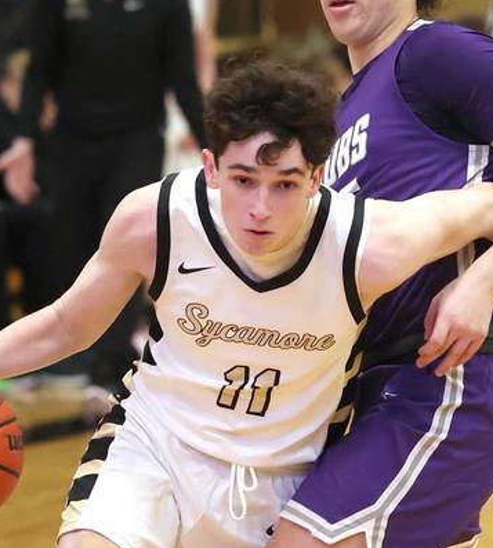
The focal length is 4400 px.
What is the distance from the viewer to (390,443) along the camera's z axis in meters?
6.79

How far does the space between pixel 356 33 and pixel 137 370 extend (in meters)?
0.66

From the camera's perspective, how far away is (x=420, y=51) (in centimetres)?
702

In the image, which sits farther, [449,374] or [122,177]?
[122,177]

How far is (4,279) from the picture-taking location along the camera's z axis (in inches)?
764

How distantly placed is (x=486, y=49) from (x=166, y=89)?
33.7 feet

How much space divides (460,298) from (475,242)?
13.5 inches

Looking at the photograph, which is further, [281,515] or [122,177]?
[122,177]

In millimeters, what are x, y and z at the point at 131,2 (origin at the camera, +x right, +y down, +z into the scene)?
(-442, -1049, 17010)

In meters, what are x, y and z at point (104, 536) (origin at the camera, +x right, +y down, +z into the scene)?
(-0.21, 0.39, 6.61)

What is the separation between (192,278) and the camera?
6.71 meters

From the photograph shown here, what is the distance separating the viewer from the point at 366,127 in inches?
280

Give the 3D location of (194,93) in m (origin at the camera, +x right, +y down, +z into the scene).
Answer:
(-0.20, -0.70, 17.01)

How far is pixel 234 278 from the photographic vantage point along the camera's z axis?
666 centimetres

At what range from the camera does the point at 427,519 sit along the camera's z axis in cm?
676

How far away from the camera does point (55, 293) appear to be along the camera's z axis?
19003 millimetres

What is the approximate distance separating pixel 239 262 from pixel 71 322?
352 mm

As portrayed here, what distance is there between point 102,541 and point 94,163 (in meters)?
10.4

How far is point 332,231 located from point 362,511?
0.43 meters

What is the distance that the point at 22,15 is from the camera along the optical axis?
23.5 meters

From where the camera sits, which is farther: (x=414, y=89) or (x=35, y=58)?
(x=35, y=58)
